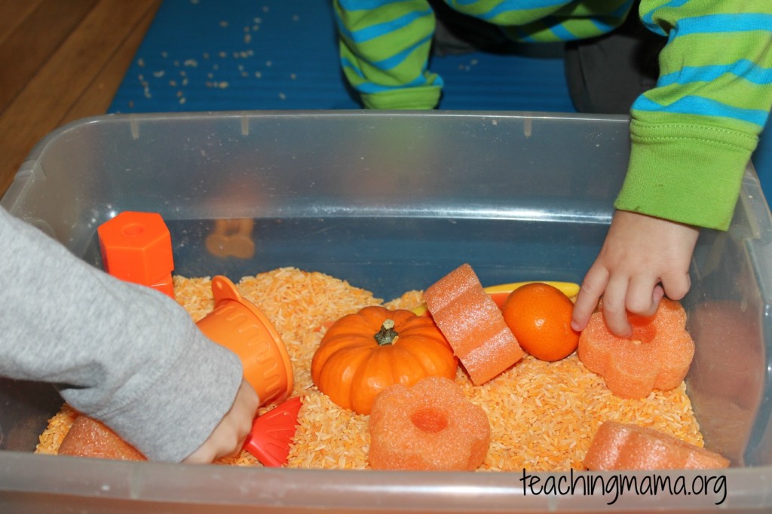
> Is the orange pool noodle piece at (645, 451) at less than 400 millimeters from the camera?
nope
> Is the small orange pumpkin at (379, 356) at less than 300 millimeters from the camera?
nope
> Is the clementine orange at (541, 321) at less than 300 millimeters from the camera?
nope
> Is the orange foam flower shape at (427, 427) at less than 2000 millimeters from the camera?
yep
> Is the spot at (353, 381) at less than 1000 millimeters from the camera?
yep
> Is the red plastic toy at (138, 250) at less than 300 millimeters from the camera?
nope
